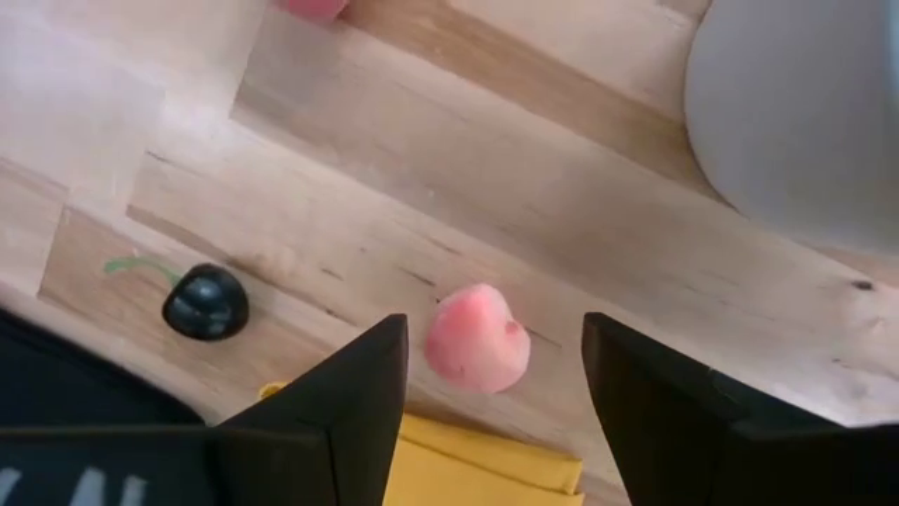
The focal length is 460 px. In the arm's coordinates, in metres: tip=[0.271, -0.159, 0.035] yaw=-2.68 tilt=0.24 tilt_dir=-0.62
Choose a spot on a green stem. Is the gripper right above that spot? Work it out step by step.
Green stem: pixel (135, 262)
Where the gripper would land: (504, 300)
Offset right in the picture ≈ -0.130 m
Offset up in the picture ≈ 0.008 m
Picture right, in the arm's axes = (cos(yaw), sin(yaw)) = (cos(-2.68), sin(-2.68)) = (-0.895, -0.445)
Picture up, in the arm's axes = (-sin(yaw), cos(yaw)) = (0.445, -0.895)
Move = offset right × picture right + offset up × picture up = -0.130 × (-0.895, -0.445) + 0.008 × (0.445, -0.895) = (0.120, 0.051) m
New position = tip + move = (0.271, -0.159) + (0.120, 0.051) = (0.391, -0.108) m
Length of the move = √(0.120² + 0.051²) = 0.130 m
Lined up (within 0.02 m)? 0.130 ≥ 0.02, so no
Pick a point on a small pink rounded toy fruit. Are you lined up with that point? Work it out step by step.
Small pink rounded toy fruit: pixel (478, 338)
Where the gripper would land: (504, 300)
Offset right in the picture ≈ -0.008 m
Offset up in the picture ≈ -0.009 m
Picture right, in the arm's axes = (cos(yaw), sin(yaw)) = (cos(-2.68), sin(-2.68)) = (-0.895, -0.445)
Picture up, in the arm's axes = (-sin(yaw), cos(yaw)) = (0.445, -0.895)
Move = offset right × picture right + offset up × picture up = -0.008 × (-0.895, -0.445) + (-0.009) × (0.445, -0.895) = (0.003, 0.012) m
New position = tip + move = (0.271, -0.159) + (0.003, 0.012) = (0.274, -0.147) m
Length of the move = √(0.003² + 0.012²) = 0.012 m
Lined up (within 0.02 m)? 0.012 < 0.02, so yes
